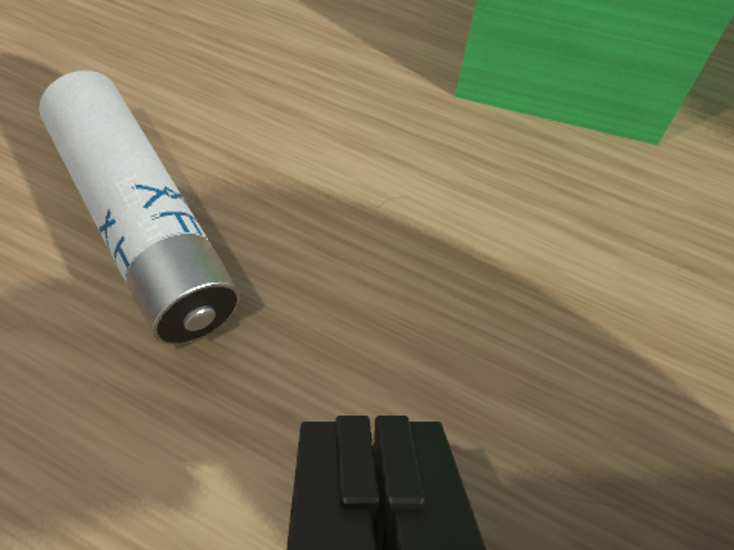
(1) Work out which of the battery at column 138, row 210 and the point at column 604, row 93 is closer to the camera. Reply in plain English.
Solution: The battery at column 138, row 210, I think.
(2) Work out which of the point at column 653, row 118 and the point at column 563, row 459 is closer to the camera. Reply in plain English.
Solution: The point at column 563, row 459, I think.
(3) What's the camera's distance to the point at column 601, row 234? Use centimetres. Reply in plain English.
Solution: 17 cm, roughly.
